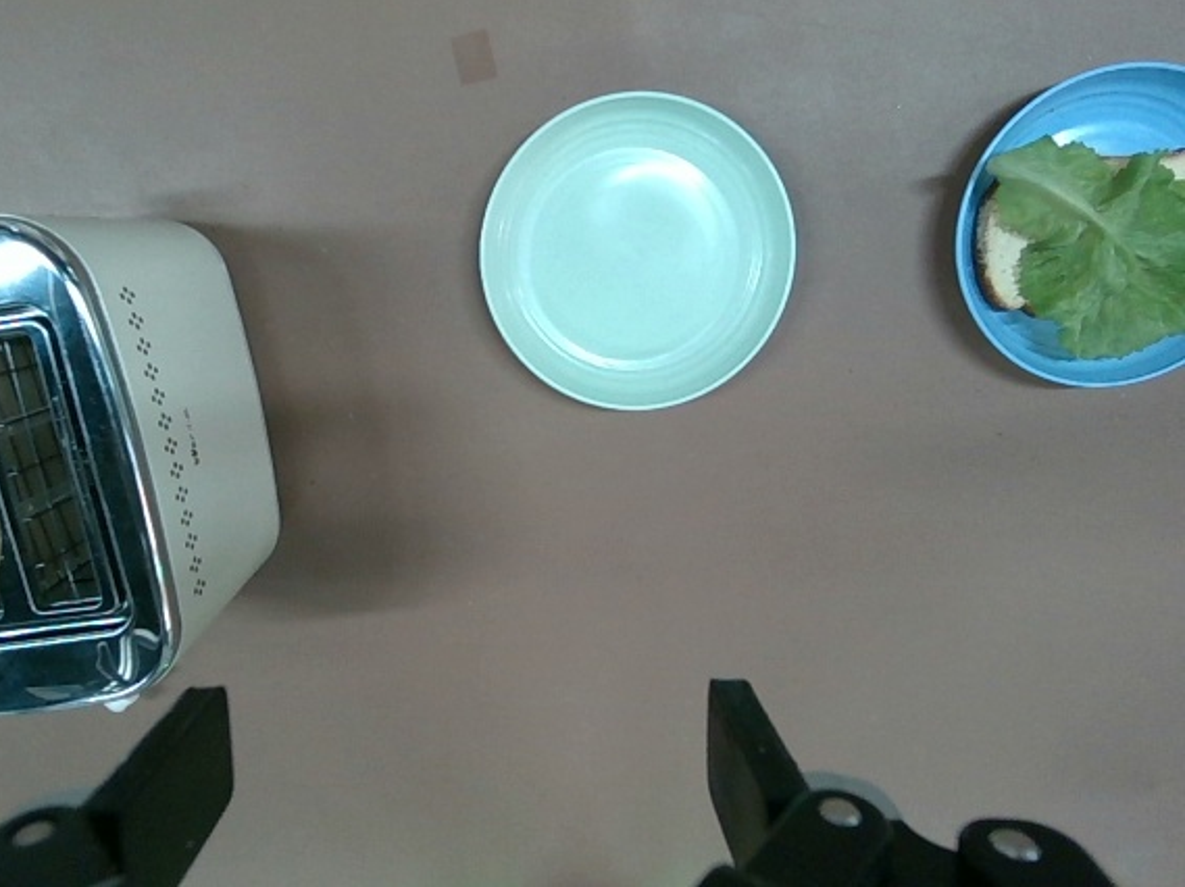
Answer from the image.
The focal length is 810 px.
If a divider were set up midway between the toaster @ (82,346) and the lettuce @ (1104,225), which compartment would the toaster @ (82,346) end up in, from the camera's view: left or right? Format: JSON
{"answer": "left"}
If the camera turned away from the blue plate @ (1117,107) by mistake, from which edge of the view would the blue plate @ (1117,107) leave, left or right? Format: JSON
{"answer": "right"}
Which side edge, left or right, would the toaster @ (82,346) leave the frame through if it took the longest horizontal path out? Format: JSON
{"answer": "right"}
